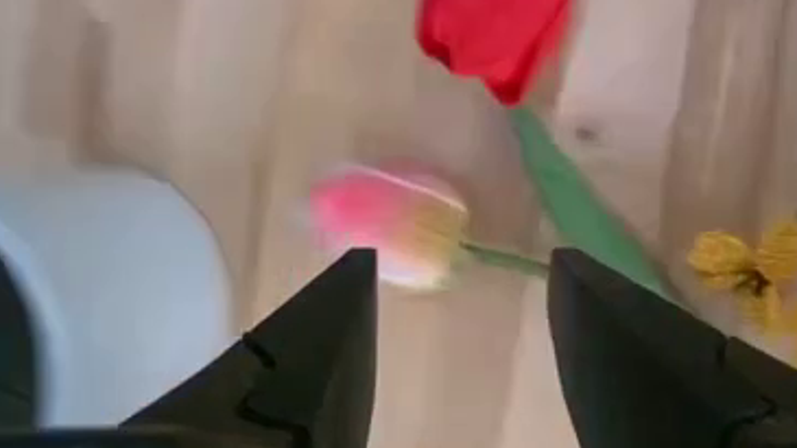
### Scanning the photo bottom row first and moving up, which gets encountered later, the red tulip at 494,7 or the pink tulip at 394,210?
the red tulip

### Scanning this image right to left, as in Arabic, would you reach the white pot at 101,239 after or before the centre?
after

